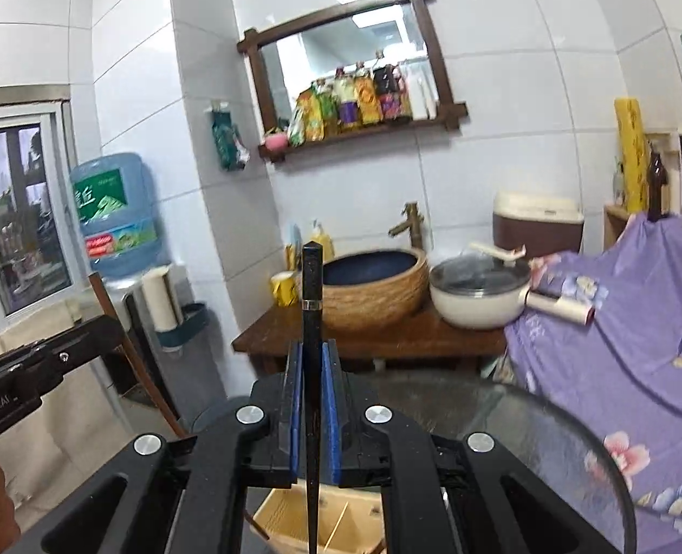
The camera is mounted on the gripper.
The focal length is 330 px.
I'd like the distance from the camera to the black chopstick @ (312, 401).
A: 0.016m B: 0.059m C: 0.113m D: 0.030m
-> C
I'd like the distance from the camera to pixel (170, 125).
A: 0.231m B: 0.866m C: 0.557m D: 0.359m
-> B
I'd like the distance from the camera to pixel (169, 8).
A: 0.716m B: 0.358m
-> A
